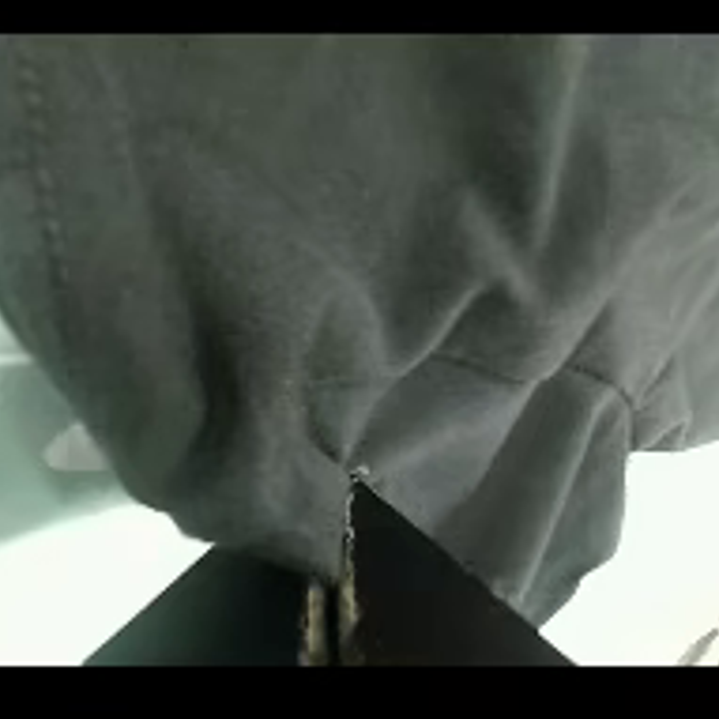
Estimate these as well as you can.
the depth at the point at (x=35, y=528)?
It's roughly 140 millimetres from the lens.

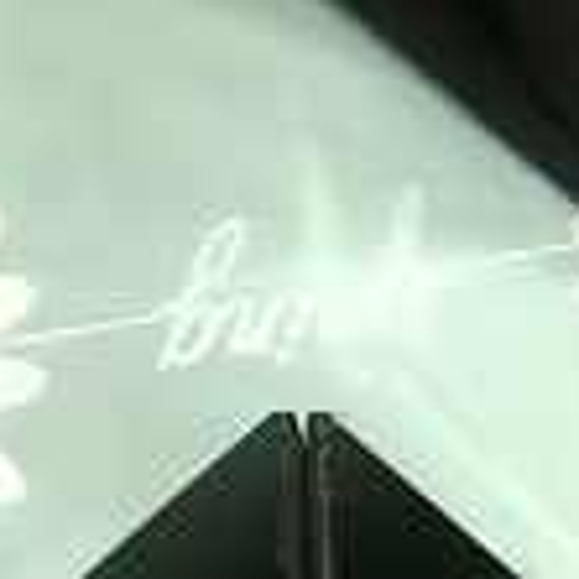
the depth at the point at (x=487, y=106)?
It's roughly 384 millimetres from the lens.

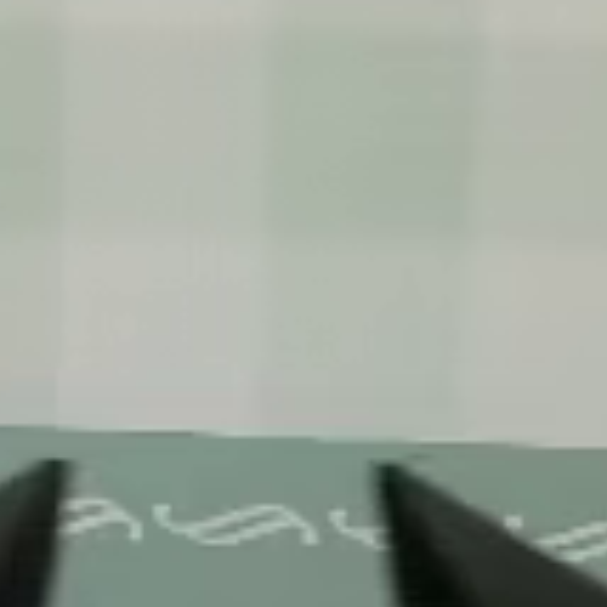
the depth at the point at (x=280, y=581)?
It's roughly 273 millimetres from the lens.

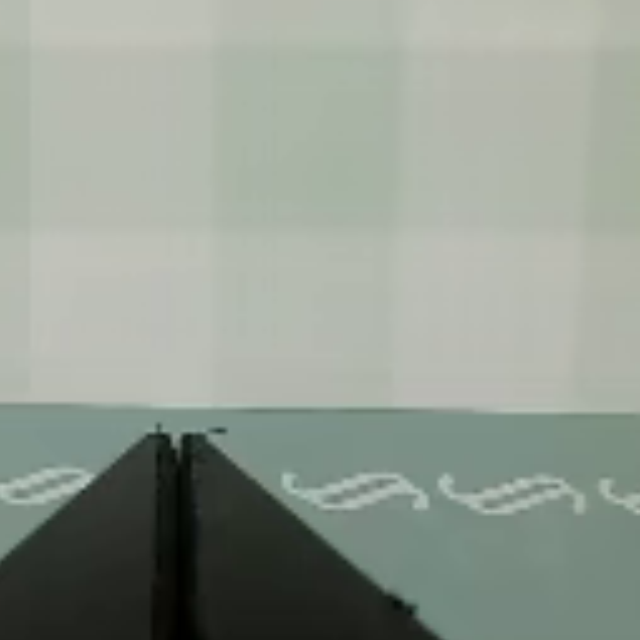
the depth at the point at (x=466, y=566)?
It's roughly 275 millimetres from the lens.

